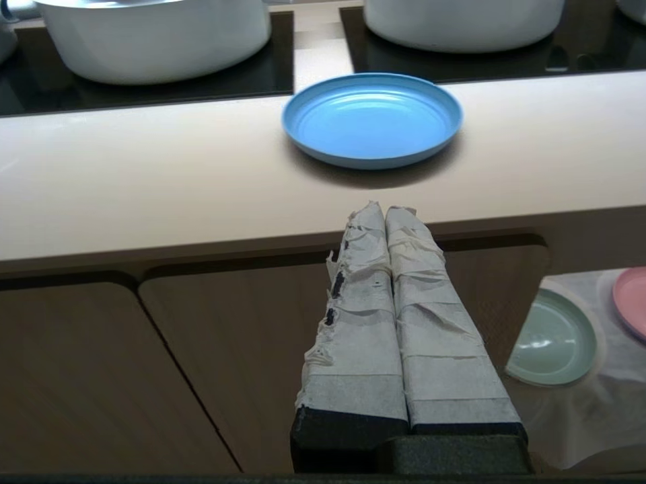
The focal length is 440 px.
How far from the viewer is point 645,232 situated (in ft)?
1.320

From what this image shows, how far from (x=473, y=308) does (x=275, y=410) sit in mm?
316

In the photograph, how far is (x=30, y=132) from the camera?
55.8 cm

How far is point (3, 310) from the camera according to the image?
1.432 ft

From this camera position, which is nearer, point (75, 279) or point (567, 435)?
point (75, 279)

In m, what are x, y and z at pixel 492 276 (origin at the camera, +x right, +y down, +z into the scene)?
(0.170, 0.035, 0.429)

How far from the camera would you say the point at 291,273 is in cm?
41.5

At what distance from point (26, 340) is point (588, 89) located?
2.361 ft

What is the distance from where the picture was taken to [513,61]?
617mm

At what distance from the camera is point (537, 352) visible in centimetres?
72.5

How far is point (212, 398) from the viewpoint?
1.883 feet

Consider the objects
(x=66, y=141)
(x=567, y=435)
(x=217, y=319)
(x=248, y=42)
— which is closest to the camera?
(x=217, y=319)

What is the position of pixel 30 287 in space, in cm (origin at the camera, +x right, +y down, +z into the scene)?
(-26.9, 4.2, 41.7)

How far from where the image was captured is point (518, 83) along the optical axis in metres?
0.567

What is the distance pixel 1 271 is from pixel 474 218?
1.391 feet

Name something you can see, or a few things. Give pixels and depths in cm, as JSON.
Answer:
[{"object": "beige counter", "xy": [85, 175], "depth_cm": 48.3}, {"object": "light blue plate", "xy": [371, 119], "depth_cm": 51.0}]

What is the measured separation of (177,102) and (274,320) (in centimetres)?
32.6

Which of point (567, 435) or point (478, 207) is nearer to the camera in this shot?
point (478, 207)
